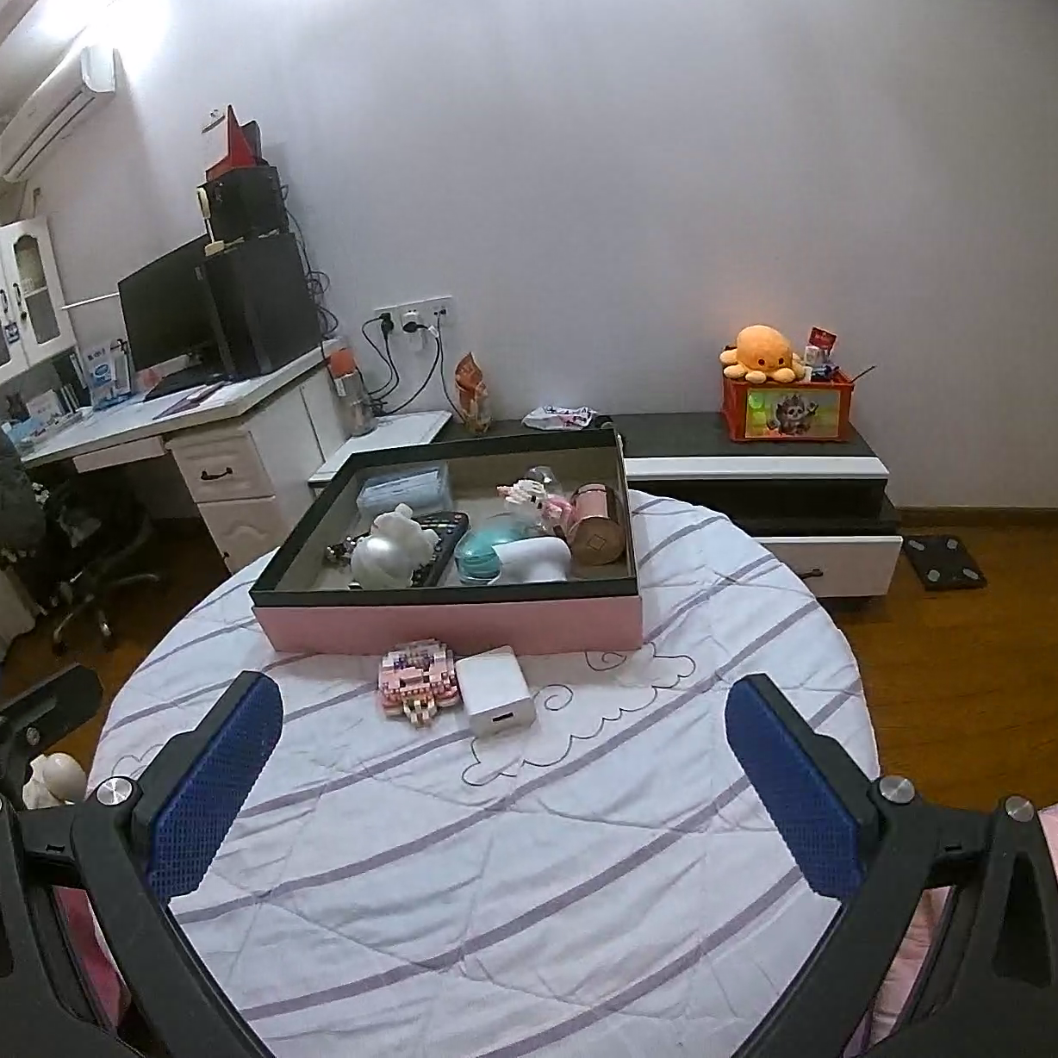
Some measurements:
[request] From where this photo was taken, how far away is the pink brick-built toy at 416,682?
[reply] 31.9cm
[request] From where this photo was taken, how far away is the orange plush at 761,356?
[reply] 109.7cm
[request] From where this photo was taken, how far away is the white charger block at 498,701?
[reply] 29.6cm
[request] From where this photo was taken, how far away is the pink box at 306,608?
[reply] 36.0cm
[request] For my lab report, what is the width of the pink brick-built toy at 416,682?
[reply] 5.0cm
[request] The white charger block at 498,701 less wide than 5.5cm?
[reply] yes
